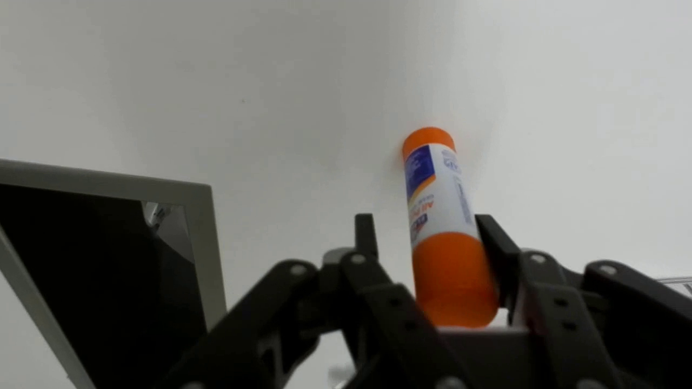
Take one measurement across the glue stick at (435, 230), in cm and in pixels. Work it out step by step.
Physical size ~ 2.5 cm
Endpoints: (410, 235), (476, 223)
Size in the image = sqrt((476 - 410)**2 + (235 - 223)**2) = 67 px
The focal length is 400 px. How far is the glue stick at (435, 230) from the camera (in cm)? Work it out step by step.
Distance = focal length * physical size / size in the image = 400 * 2.5 / 67 = 14.9 cm
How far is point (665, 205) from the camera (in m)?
0.225
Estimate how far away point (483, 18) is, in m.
0.170
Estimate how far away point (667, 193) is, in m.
0.220
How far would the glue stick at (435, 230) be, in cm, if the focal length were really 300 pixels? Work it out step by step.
Distance = focal length * physical size / size in the image = 300 * 2.5 / 67 = 11.2 cm
